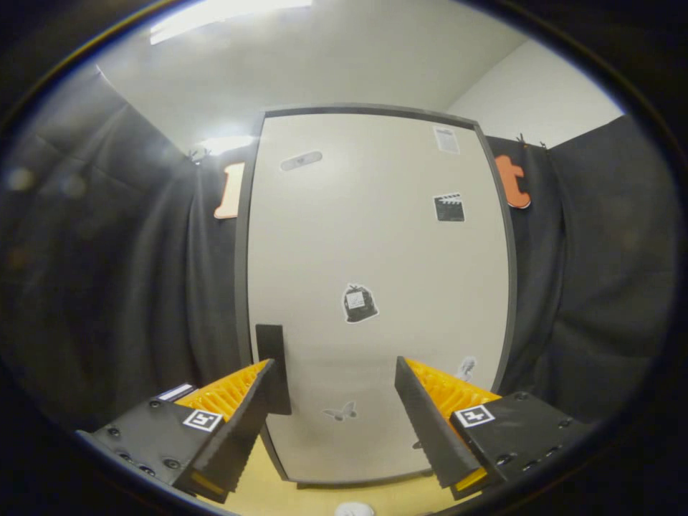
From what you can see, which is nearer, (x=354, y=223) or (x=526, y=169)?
(x=354, y=223)

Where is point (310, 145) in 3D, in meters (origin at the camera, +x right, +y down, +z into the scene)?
(-0.045, -0.178, 0.287)

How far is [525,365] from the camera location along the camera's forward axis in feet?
2.271

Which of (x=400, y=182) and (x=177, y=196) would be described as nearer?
(x=400, y=182)

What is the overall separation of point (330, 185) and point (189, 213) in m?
0.928

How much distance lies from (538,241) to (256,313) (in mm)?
1016

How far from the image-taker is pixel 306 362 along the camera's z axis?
25.0cm

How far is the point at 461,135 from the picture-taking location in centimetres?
29.8

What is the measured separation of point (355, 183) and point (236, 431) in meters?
0.293

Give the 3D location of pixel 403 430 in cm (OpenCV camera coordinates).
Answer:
(8.9, 28.6, 24.3)

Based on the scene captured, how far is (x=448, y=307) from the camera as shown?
0.262 m

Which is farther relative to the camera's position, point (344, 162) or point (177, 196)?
point (177, 196)

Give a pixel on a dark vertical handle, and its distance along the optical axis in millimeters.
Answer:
(271,340), 228 millimeters

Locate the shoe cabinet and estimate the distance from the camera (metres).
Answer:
(370, 215), 0.275 metres

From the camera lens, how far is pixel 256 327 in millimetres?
229

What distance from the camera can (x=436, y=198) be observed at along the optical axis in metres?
0.279

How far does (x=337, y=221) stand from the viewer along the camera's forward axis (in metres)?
0.273

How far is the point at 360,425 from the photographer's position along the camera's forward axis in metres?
0.242

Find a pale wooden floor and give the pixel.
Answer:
(319, 494)

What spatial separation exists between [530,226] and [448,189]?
2.517 ft
